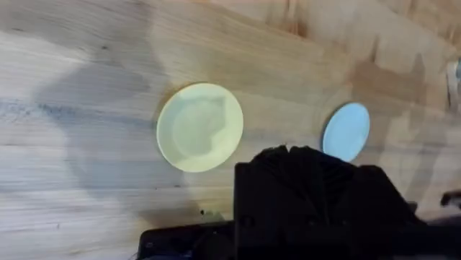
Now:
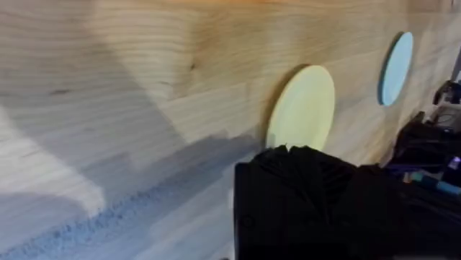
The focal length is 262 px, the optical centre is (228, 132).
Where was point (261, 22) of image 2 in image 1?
[168, 40]
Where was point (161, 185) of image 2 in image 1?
[64, 109]
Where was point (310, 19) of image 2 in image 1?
[219, 53]
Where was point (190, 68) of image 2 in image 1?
[102, 47]
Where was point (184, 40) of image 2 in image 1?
[101, 31]
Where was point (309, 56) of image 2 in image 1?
[218, 79]
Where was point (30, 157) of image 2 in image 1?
out of view
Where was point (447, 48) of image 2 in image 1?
[453, 150]
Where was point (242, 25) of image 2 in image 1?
[149, 37]
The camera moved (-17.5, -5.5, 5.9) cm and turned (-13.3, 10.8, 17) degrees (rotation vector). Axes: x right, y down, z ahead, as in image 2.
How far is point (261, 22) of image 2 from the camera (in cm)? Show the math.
Same point in image 1: (168, 40)
Lens distortion: small
With the camera's turn undone = (168, 40) rotated by (13.3, -10.8, -17) degrees = (63, -11)
Parallax in x = 63 − 261 = -198 px
Pixels from centre = 63 − 228 = -165 px
Depth = (focal length × move right − pixels from centre × move ahead) ÷ parallax = (262 × (-17.5) − (-165) × 5.9) ÷ (-198) = (-4585 − (-973.5)) ÷ (-198) = -3611.5 ÷ (-198) = 18.2 cm
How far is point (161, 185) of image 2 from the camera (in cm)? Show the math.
Same point in image 1: (64, 109)
Lens distortion: small
With the camera's turn undone = (64, 109) rotated by (13.3, -10.8, -17) degrees = (-30, 105)
Parallax in x = -30 − 161 = -191 px
Pixels from centre = -30 − 228 = -258 px
Depth = (focal length × move right − pixels from centre × move ahead) ÷ parallax = (262 × (-17.5) − (-258) × 5.9) ÷ (-191) = (-4585 − (-1522.2)) ÷ (-191) = -3062.8 ÷ (-191) = 16.0 cm
